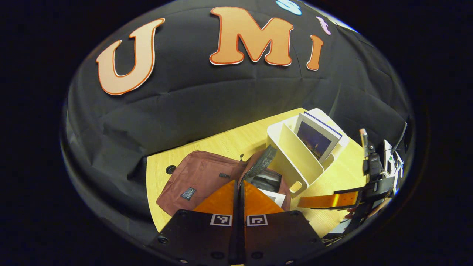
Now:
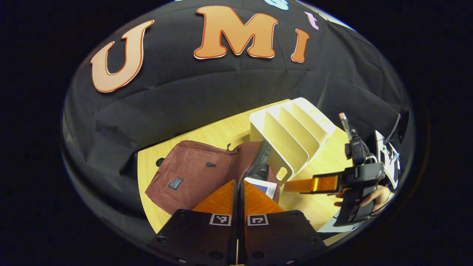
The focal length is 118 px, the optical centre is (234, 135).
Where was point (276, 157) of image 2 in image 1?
[290, 169]
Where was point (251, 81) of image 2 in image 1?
[267, 89]
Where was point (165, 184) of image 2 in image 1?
[177, 194]
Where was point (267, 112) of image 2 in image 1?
[284, 124]
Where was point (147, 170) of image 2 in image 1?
[157, 176]
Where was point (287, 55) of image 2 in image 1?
[303, 62]
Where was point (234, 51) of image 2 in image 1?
[252, 58]
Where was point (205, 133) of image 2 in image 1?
[218, 142]
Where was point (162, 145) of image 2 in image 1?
[172, 151]
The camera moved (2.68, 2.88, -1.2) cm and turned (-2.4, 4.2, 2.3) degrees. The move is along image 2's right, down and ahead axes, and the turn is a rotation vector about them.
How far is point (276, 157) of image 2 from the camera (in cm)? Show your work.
Same point in image 1: (290, 169)
Lens distortion: too large to triangulate
Depth ≈ 33.0 cm
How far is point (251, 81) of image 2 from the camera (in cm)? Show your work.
Same point in image 1: (267, 89)
Lens distortion: too large to triangulate
Depth ≈ 53.7 cm
